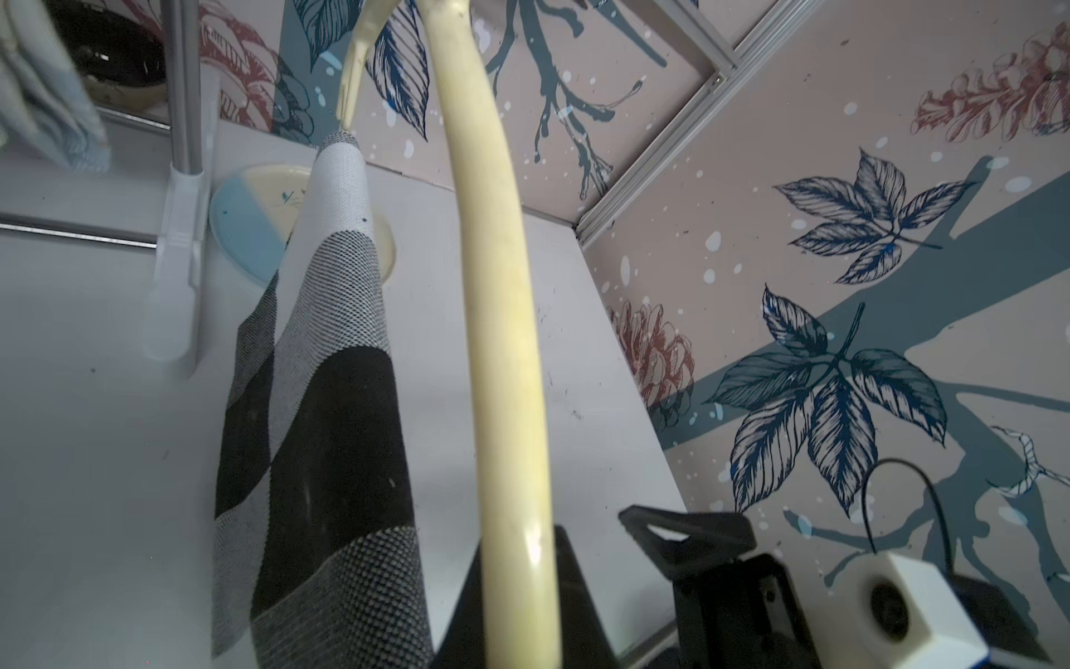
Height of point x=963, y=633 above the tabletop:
363 mm
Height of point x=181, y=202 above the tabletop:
43 mm
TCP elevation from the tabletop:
327 mm
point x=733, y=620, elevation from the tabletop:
260 mm
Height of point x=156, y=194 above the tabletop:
0 mm
